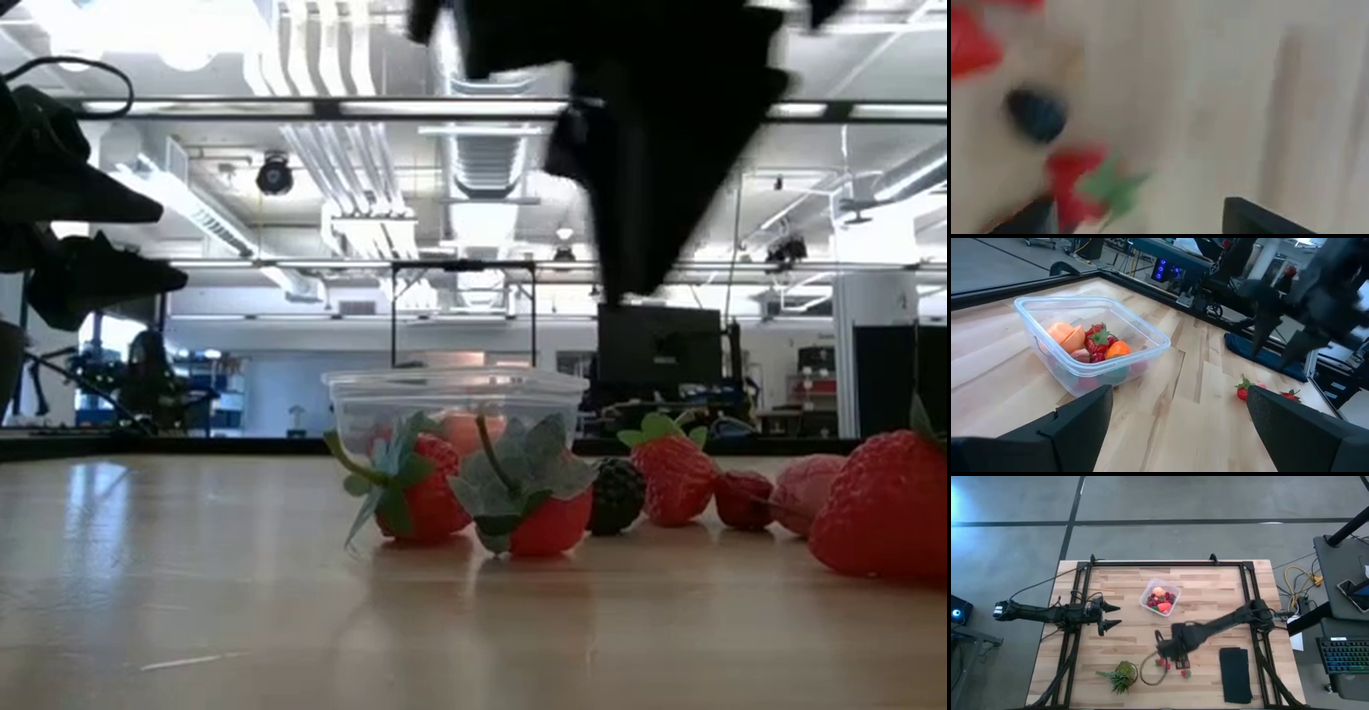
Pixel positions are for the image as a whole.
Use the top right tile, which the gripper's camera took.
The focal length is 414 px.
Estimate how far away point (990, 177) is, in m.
0.19
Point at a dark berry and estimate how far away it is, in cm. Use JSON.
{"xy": [1036, 114], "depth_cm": 18.4}
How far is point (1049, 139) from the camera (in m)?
0.19
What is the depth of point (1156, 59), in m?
0.19
